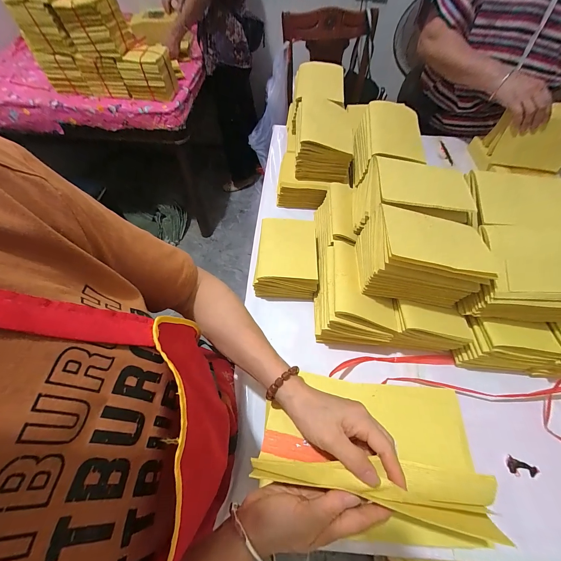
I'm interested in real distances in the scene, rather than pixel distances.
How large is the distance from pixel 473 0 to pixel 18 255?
1.087 m

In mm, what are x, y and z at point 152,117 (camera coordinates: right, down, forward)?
(-541, -686, 1095)

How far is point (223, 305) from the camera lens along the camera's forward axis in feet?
1.087

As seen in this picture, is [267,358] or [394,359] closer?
[267,358]

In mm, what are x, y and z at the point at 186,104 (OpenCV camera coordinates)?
(-423, -787, 1163)

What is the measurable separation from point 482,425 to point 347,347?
0.240 metres

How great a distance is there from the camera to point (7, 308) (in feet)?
0.450

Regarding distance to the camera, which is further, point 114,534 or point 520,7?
point 520,7

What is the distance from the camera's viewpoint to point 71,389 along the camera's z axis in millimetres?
153

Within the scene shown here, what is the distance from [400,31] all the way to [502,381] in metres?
1.787

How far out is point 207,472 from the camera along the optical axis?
23.6 cm

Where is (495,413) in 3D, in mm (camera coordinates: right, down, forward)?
(356, 221, 430)

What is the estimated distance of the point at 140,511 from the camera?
0.564 ft

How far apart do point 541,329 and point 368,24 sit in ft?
4.895

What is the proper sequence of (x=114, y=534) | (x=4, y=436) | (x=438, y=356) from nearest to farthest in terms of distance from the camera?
(x=4, y=436) < (x=114, y=534) < (x=438, y=356)

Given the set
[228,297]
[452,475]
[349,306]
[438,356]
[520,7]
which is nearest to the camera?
[452,475]

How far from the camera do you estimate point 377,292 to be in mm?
427

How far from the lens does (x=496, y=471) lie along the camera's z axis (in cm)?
39.0

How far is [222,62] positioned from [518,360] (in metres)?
1.601

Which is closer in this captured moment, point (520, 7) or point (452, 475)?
point (452, 475)

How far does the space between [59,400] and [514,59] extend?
1.135m

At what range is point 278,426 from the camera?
31.7 centimetres

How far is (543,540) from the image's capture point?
352 mm
